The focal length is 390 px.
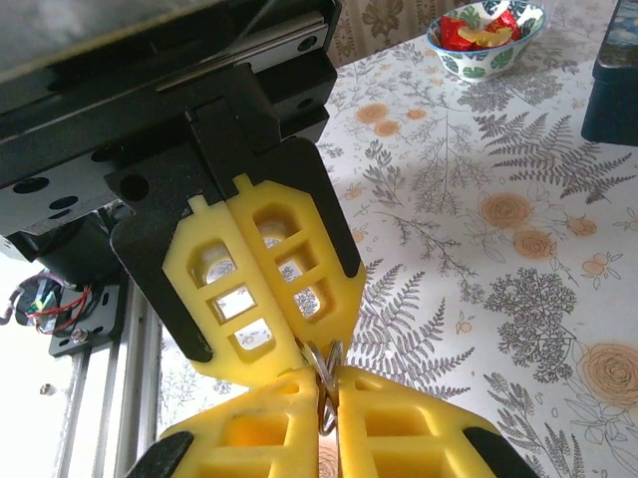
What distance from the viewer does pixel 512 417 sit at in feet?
0.768

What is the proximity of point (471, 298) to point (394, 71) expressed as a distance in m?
0.360

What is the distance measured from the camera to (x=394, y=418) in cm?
7.2

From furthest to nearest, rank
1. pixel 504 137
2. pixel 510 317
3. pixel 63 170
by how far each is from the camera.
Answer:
pixel 504 137, pixel 510 317, pixel 63 170

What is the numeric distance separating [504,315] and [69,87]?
0.281 m

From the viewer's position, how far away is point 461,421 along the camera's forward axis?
0.213 feet

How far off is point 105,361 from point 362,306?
0.778 ft

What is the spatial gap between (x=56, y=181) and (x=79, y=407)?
32.1 centimetres

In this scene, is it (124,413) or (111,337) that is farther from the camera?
(111,337)

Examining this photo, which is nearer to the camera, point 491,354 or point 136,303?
point 491,354

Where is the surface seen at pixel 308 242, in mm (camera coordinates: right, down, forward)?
(-3, 1, 101)

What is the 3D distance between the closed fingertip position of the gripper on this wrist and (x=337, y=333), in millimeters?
17

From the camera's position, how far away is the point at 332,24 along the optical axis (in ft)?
0.345

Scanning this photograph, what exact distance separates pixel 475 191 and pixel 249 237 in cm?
30.7

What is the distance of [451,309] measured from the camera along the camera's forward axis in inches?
11.39

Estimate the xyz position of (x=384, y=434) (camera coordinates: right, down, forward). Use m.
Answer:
(0.012, 0.037, 0.072)

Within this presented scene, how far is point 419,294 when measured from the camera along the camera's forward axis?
30.5 cm

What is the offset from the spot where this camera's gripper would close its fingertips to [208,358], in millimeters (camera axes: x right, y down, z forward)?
(-29, -7, 1)

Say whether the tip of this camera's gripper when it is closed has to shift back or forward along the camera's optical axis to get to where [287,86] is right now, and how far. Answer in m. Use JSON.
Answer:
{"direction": "forward", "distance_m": 0.022}

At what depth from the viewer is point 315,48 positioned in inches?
4.33

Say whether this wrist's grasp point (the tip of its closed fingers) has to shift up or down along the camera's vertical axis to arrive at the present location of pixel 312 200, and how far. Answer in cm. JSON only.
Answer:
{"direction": "up", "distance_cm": 4.5}

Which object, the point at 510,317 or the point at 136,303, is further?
the point at 136,303

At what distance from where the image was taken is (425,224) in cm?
34.7

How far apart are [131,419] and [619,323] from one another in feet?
1.182

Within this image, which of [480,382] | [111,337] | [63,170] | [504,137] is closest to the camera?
[63,170]

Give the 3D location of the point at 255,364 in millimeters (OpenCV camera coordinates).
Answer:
(-17, 32, 98)

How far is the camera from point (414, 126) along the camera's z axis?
0.438m
